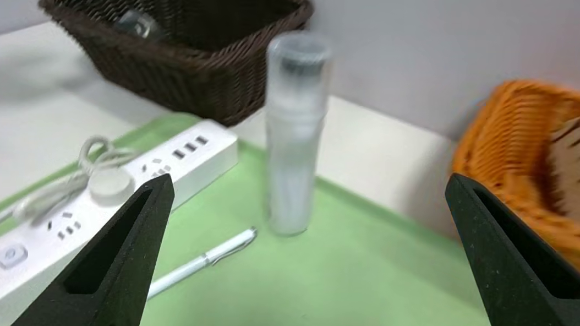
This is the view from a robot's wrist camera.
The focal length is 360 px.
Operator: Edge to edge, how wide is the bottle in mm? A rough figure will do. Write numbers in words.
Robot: thirty-five millimetres
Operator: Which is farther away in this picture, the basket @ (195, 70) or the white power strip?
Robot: the basket
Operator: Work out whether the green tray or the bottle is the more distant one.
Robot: the green tray
